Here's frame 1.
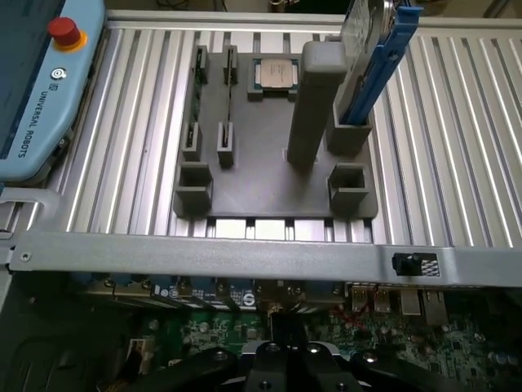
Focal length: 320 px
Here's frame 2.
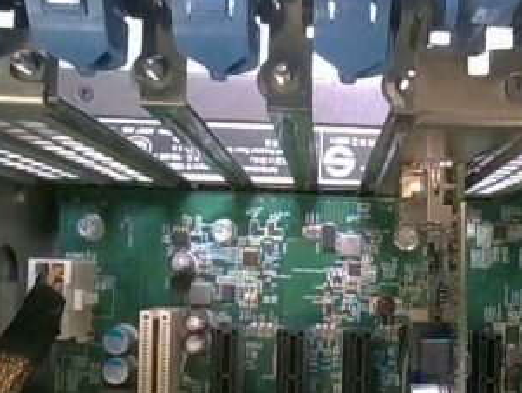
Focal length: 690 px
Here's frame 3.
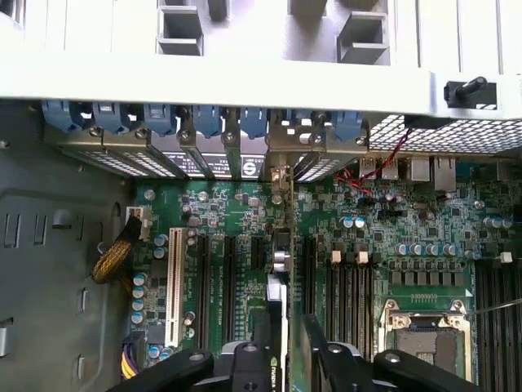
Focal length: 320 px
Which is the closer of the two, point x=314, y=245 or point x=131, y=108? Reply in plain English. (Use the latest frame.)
Of point x=314, y=245 and point x=131, y=108, the one in front from the camera's view is point x=131, y=108.
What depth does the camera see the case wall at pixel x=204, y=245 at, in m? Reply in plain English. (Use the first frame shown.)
The camera sees the case wall at pixel x=204, y=245 at a depth of 0.137m.
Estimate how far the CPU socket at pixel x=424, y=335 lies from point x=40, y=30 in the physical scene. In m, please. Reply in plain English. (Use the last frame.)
A string stretched from point x=40, y=30 to the CPU socket at pixel x=424, y=335 would measure 0.410m.
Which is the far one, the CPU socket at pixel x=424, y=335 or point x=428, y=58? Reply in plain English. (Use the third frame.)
Of the pair the CPU socket at pixel x=424, y=335 and point x=428, y=58, the one farther out is point x=428, y=58.
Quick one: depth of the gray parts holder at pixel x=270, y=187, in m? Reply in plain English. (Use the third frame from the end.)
The scene depth at the gray parts holder at pixel x=270, y=187 is 0.334m.
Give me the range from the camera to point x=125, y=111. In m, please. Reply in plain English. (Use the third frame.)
The range from the camera to point x=125, y=111 is 0.137m.
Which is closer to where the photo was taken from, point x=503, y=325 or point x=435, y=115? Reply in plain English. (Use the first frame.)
Point x=503, y=325 and point x=435, y=115 differ in depth, and the closer of them is point x=503, y=325.
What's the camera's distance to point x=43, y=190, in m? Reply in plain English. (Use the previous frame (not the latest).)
The depth of point x=43, y=190 is 0.226m.
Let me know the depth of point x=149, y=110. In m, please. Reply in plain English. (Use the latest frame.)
The distance from the camera to point x=149, y=110 is 0.132m.
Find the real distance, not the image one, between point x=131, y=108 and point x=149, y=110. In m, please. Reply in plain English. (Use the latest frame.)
Taking depth into account, point x=131, y=108 and point x=149, y=110 are 0.012m apart.
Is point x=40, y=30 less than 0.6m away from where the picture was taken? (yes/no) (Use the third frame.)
Yes.
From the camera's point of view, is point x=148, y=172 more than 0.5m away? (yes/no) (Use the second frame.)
No.
